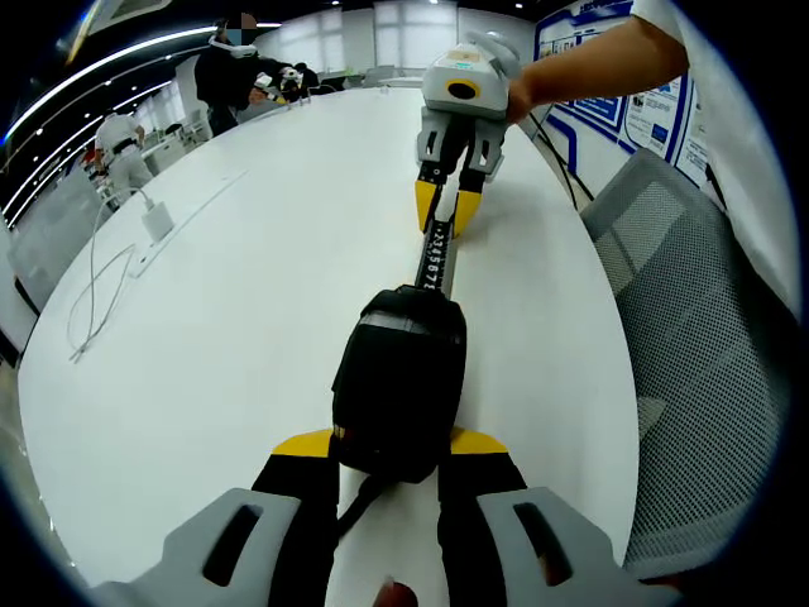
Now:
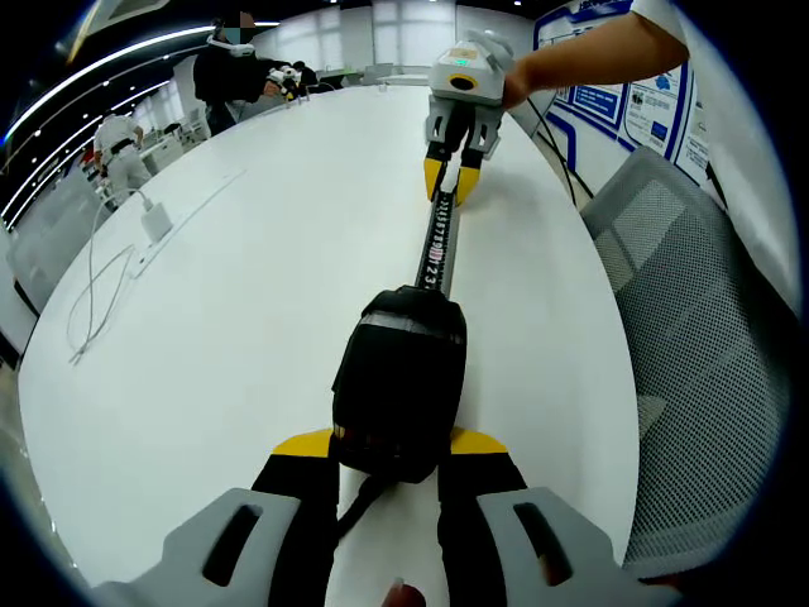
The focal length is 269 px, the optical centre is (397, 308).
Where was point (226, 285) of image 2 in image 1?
[227, 285]
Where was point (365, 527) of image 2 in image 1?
[365, 527]
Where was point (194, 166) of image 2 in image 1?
[195, 166]
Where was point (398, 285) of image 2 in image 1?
[398, 284]
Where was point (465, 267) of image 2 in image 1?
[465, 268]
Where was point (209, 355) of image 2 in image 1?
[209, 355]
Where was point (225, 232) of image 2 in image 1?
[226, 232]
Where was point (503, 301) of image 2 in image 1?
[503, 302]
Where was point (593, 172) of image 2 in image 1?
[593, 175]
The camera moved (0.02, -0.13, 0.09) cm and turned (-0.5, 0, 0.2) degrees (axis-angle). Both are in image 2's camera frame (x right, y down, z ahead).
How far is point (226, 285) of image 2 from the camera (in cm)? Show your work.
Same point in image 1: (227, 285)
Lens distortion: too large to triangulate
Depth by eye ≈ 21.9 cm
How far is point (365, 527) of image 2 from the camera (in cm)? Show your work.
Same point in image 1: (365, 527)
Lens distortion: too large to triangulate
Depth by eye ≈ 11.0 cm
